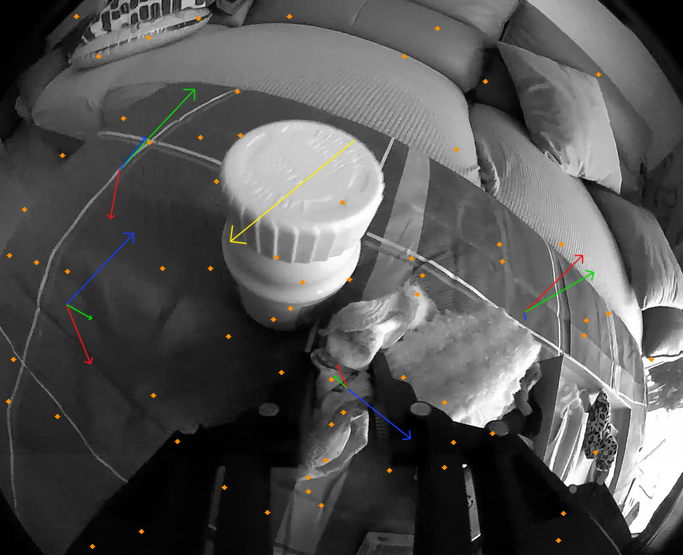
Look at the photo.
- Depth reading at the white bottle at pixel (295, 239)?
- 6.4 centimeters
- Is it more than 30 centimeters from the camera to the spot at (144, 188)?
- no
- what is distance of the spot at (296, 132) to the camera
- 7.3 centimeters
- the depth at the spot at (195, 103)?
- 19.2 centimeters
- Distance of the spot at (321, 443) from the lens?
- 9.2 centimeters
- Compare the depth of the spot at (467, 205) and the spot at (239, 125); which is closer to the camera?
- the spot at (239, 125)
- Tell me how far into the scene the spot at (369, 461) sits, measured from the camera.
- 12.3 centimeters
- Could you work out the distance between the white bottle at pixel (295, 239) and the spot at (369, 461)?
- 12.5 centimeters
